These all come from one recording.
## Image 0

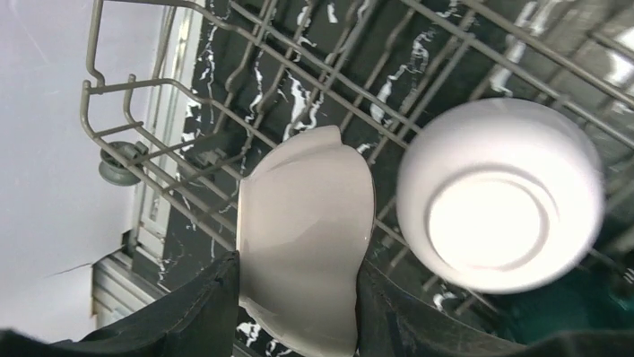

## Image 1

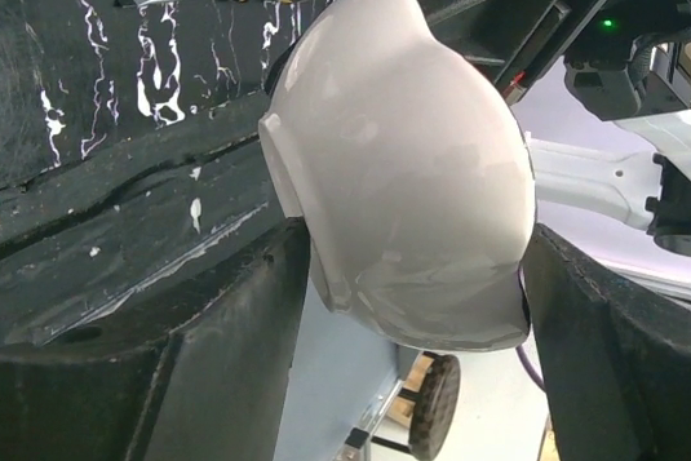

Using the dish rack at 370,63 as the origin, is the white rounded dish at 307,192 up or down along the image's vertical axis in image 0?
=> down
